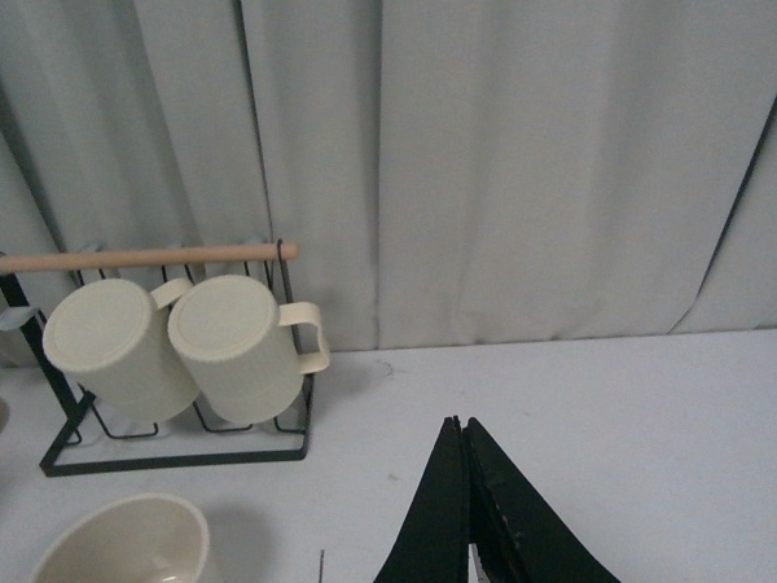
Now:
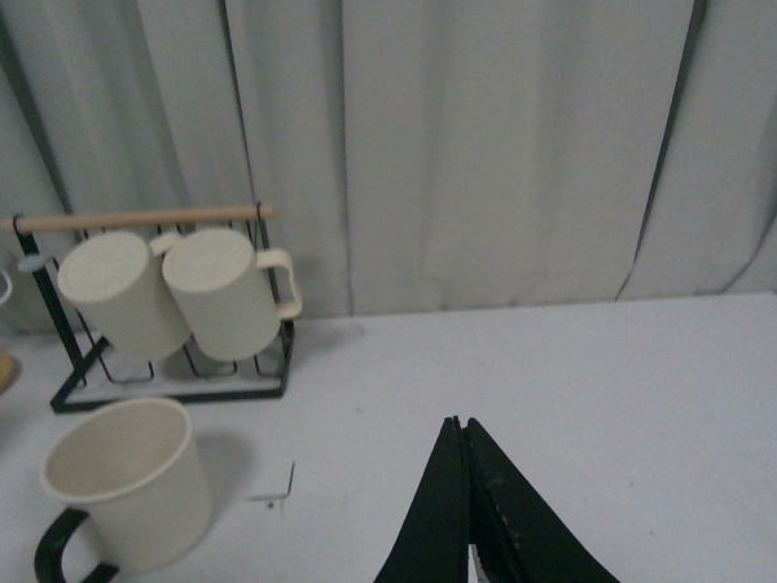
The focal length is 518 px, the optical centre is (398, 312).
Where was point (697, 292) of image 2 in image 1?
[761, 324]
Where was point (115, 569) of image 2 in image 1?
out of view
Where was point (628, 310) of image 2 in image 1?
[685, 345]
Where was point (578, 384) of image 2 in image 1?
[640, 444]
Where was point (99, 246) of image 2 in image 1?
[92, 299]
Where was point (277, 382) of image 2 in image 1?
[299, 440]
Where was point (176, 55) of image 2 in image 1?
[181, 65]
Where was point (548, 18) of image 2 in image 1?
[629, 22]
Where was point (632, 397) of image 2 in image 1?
[704, 462]
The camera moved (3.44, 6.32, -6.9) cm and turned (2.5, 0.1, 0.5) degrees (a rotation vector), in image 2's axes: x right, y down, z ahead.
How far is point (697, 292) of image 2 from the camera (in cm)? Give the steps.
Match in image 1: (761, 324)
Lens distortion: small
Without the rotation = (761, 324) rotated by (-2.5, -0.1, -0.5) degrees = (761, 343)
Parallax in x = 761 - 697 = 64 px
Pixels from centre = 761 - 398 = 363 px
Depth = (focal length · move right - pixels from centre · move ahead) / parallax = (518 · 3.44 - 363 · (-6.9)) / 64 = (1781.92 - (-2504.7)) / 64 = 4286.62 / 64 = 67.0 cm
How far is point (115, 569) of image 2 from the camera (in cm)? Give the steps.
Match in image 1: out of view, so can't triangulate
Depth ≈ 34.5 cm
